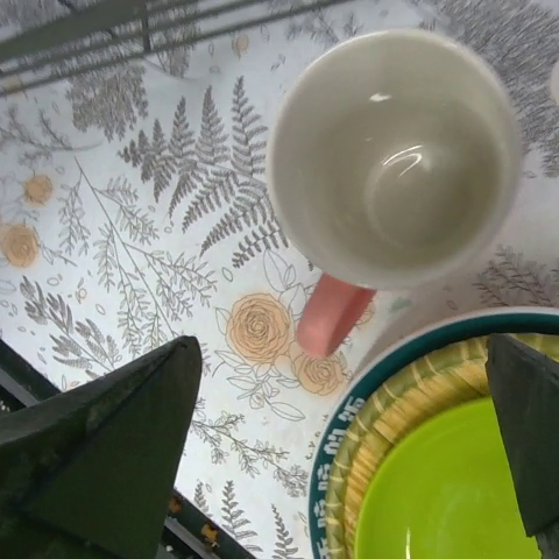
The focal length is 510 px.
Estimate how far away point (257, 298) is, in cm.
28.3
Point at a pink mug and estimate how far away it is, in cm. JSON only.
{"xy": [396, 142], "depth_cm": 22.8}
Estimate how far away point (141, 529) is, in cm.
10.7
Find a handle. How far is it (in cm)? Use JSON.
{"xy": [338, 302], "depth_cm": 18.0}
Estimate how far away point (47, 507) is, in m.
0.07
